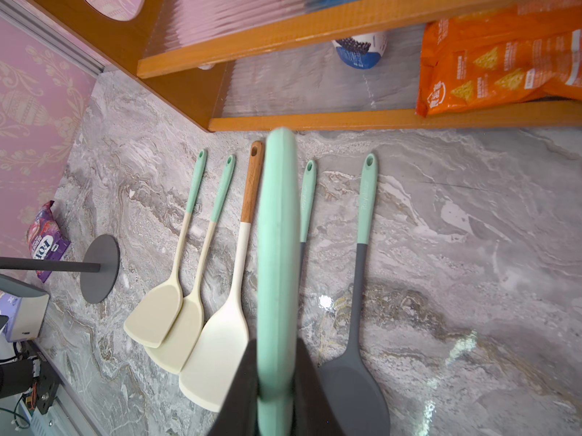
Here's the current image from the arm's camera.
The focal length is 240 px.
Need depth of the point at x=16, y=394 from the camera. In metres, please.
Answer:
about 0.488 meters
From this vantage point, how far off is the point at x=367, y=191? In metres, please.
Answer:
about 0.303 meters
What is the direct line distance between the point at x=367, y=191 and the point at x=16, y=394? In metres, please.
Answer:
about 0.806 meters
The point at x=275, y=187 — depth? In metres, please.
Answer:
about 0.063 meters
